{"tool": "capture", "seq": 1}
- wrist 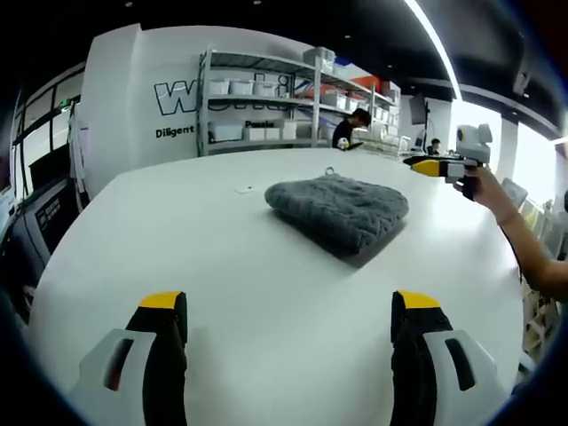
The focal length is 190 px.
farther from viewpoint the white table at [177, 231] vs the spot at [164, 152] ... the spot at [164, 152]
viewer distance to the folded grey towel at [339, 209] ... 22.8 centimetres
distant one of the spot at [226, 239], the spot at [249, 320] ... the spot at [226, 239]
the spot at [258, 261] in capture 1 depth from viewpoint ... 20.6 centimetres
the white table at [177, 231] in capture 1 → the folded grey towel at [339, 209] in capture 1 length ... 23.3 centimetres
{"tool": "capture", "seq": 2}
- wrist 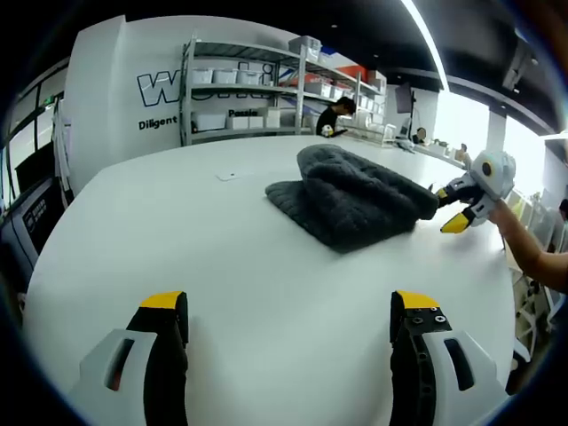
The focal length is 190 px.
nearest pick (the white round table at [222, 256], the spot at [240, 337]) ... the spot at [240, 337]
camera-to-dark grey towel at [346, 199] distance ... 22.0 centimetres
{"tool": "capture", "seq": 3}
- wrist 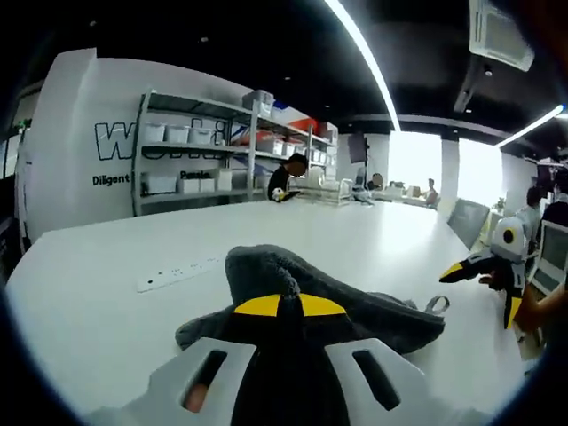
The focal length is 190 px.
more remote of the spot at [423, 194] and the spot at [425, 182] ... the spot at [425, 182]
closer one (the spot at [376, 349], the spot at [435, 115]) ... the spot at [376, 349]
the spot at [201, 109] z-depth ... 201.9 centimetres
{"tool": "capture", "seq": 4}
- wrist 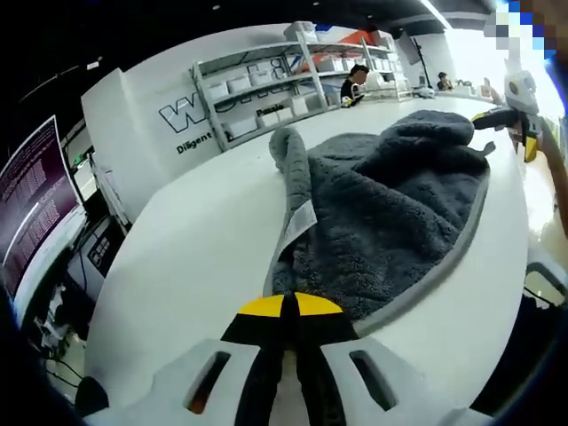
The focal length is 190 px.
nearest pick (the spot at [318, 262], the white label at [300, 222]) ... the spot at [318, 262]
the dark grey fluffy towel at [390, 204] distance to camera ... 12.7 centimetres
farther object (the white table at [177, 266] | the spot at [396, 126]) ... the white table at [177, 266]
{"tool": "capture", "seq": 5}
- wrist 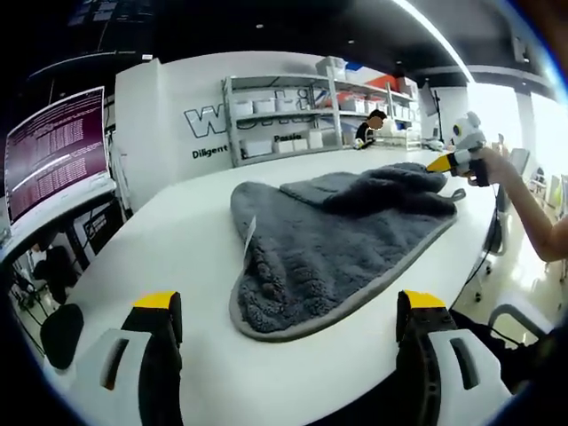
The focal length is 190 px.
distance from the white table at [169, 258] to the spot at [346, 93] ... 393.1 centimetres
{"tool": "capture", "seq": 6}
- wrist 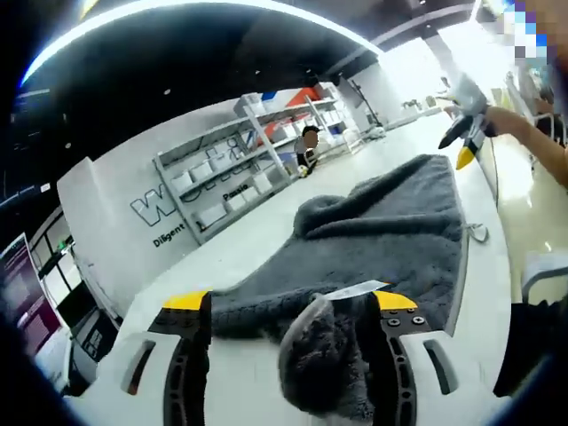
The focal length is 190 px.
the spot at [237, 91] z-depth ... 290.1 centimetres
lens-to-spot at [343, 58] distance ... 350.2 centimetres
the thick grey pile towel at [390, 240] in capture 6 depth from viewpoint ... 22.9 centimetres
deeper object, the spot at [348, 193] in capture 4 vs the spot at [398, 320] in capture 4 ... the spot at [348, 193] in capture 4
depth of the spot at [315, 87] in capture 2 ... 251.9 centimetres
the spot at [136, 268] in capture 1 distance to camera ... 16.6 centimetres
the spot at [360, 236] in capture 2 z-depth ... 21.0 centimetres
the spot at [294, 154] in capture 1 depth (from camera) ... 90.5 centimetres
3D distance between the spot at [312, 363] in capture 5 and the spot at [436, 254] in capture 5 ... 16.7 centimetres
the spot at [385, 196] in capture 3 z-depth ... 281.4 centimetres
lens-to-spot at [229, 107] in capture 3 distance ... 205.9 centimetres
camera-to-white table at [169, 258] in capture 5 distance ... 22.0 centimetres
